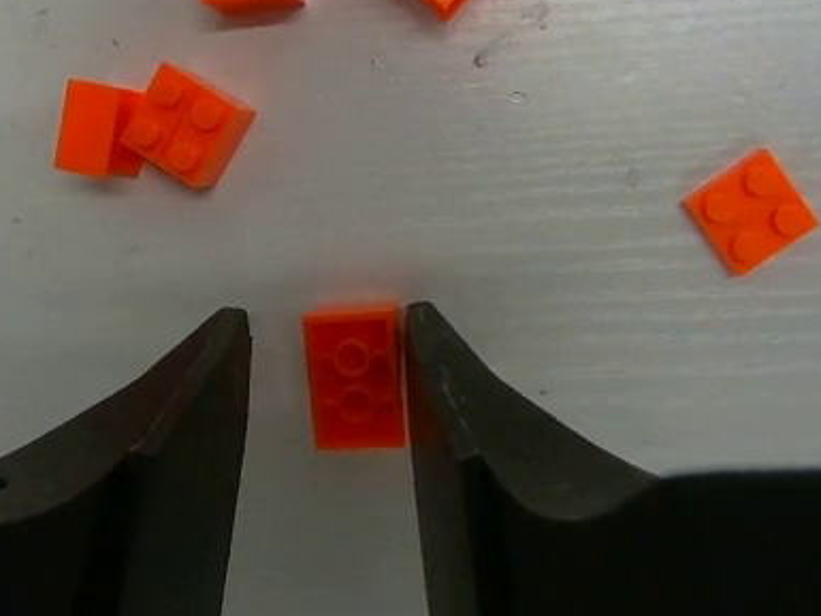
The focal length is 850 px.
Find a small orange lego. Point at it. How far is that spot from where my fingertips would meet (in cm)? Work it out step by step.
Where the fingertips would meet: pixel (326, 324), depth ≈ 14.9 cm
Small orange lego: pixel (348, 342), depth ≈ 14.7 cm
Ahead = object depth − fingertip depth = 14.7 − 14.9 = -0.2 cm
Right of the fingertips ≈ 0.4 cm
Down from the fingertips ≈ 0.3 cm
Total distance = √(ahead² + right² + down²) = √((-0.2)² + 0.4² + 0.3²) = 0.5 cm
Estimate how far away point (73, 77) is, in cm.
15.9
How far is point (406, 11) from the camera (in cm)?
15.0
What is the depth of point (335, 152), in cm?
15.4
